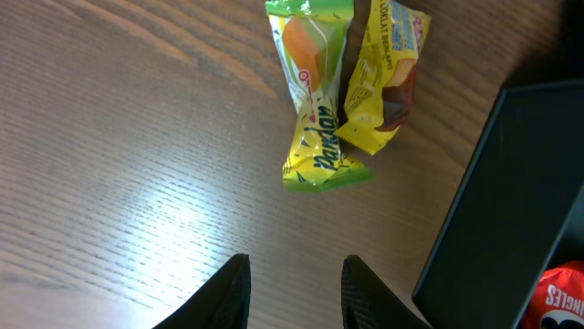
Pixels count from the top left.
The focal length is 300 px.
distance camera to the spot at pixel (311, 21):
19 centimetres
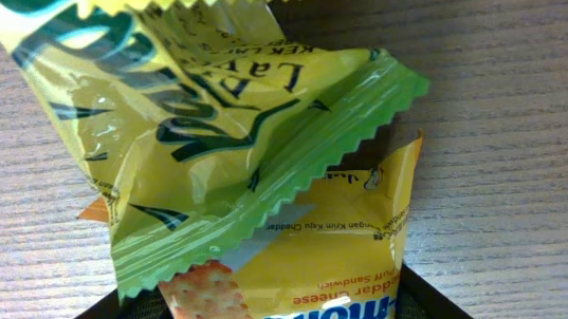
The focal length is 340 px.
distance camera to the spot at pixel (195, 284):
7 centimetres
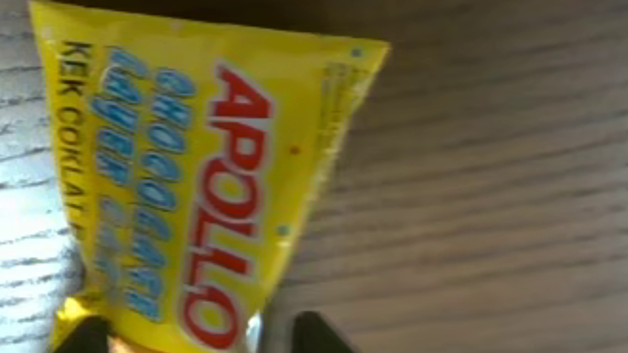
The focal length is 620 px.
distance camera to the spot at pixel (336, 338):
9 centimetres
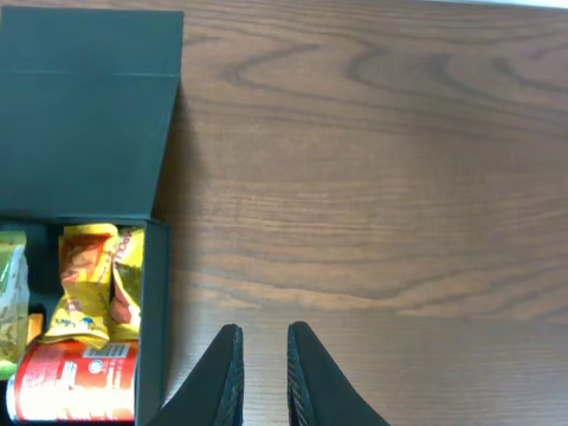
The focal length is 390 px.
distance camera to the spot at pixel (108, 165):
33 centimetres
